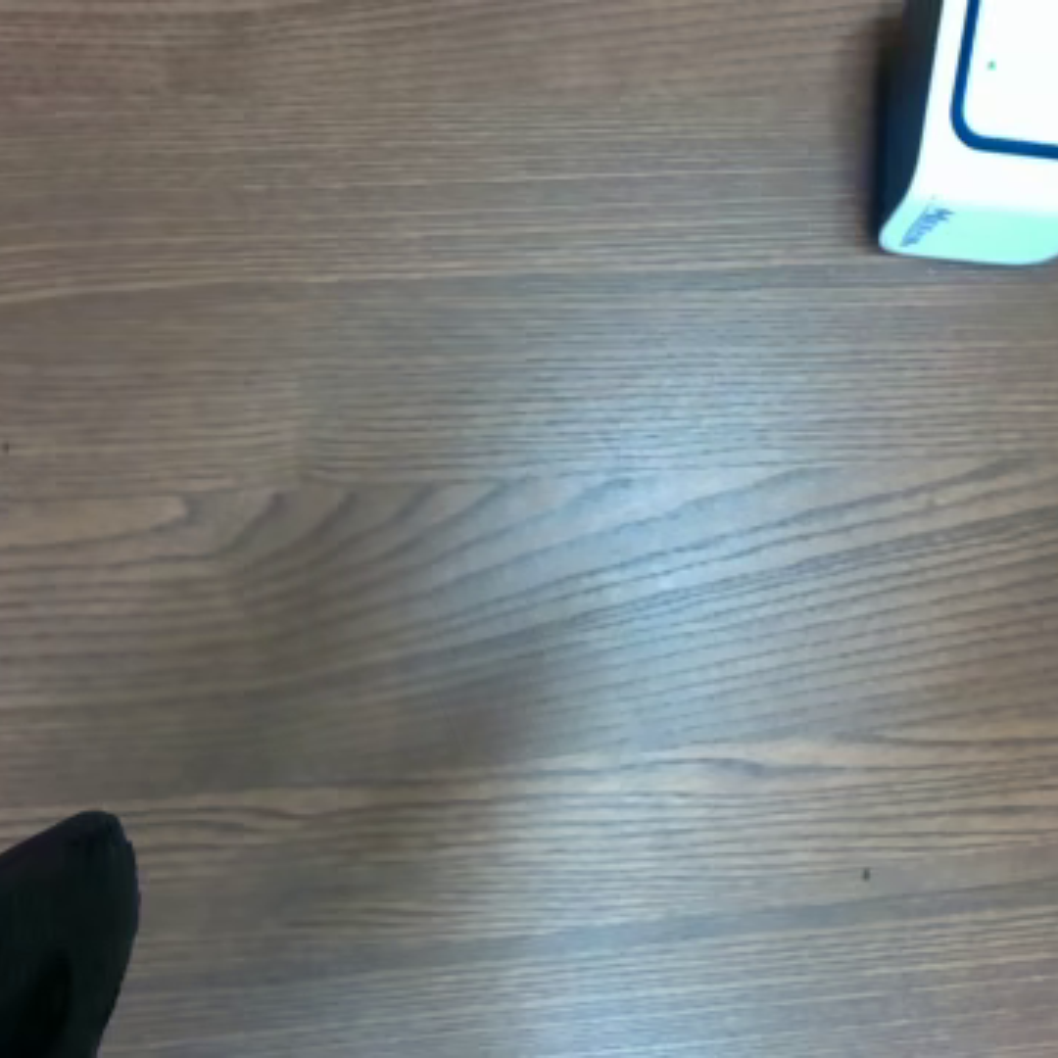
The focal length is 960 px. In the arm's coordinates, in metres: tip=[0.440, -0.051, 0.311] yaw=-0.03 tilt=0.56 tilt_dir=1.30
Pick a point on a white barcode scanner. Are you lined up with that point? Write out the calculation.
White barcode scanner: at (1009, 119)
Where the gripper would land: (512, 670)
Offset right in the picture: about 0.190 m
Offset up in the picture: about 0.223 m
Picture right, in the arm's axes = (cos(yaw), sin(yaw)) = (cos(-0.03), sin(-0.03)) = (1.000, -0.030)
Picture up, in the arm's axes = (-sin(yaw), cos(yaw)) = (0.030, 1.000)
Move = offset right * picture right + offset up * picture up = 0.190 * (1.000, -0.030) + 0.223 * (0.030, 1.000) = (0.197, 0.217) m
New position = tip + move = (0.440, -0.051) + (0.197, 0.217) = (0.637, 0.166) m
Distance to move = sqrt(0.197^2 + 0.217^2) = 0.293 m
Lined up (within 0.02 m)? 0.293 >= 0.02, so no
